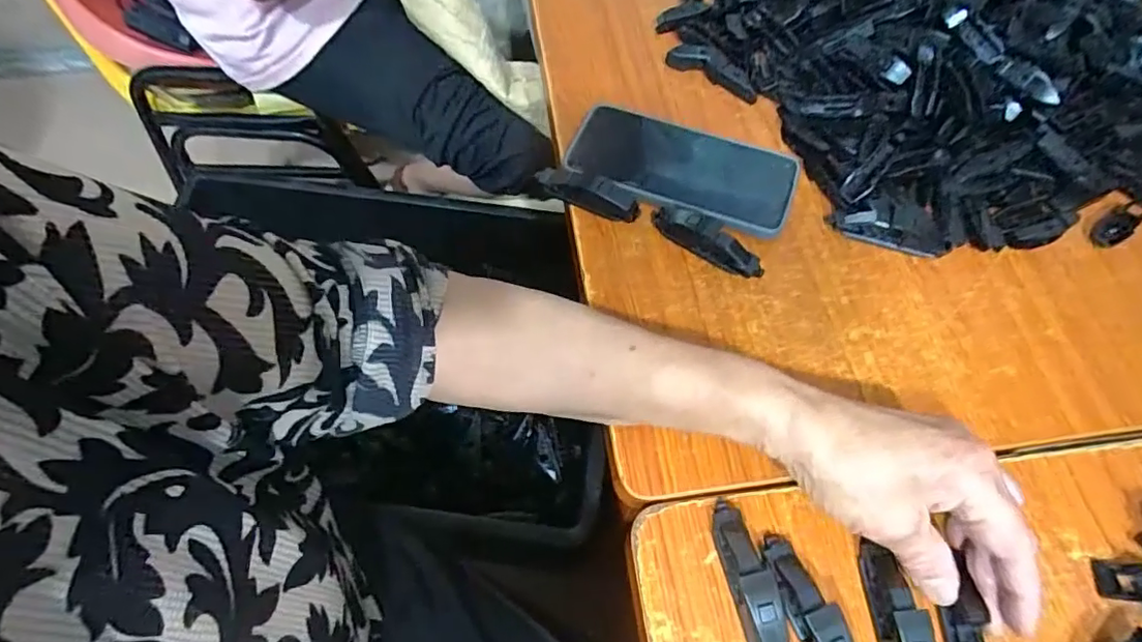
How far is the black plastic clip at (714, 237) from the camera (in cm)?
40.7
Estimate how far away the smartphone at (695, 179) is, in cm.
43.6
